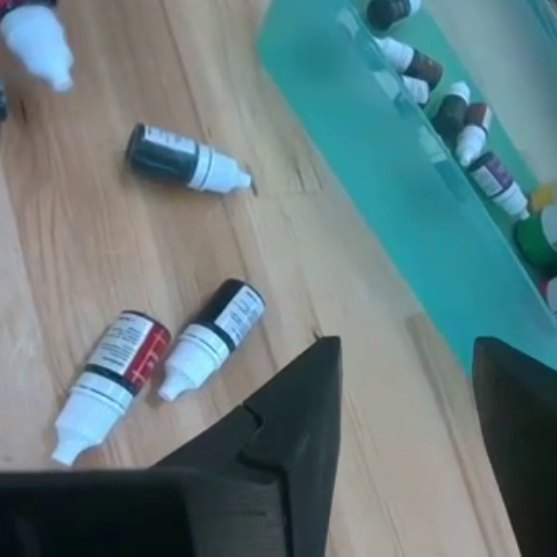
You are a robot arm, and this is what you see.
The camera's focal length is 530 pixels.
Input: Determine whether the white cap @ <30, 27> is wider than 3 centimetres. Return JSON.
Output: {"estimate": false}
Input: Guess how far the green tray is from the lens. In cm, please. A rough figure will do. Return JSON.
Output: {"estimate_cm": 37}
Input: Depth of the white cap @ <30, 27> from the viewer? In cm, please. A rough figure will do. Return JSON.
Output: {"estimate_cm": 17}
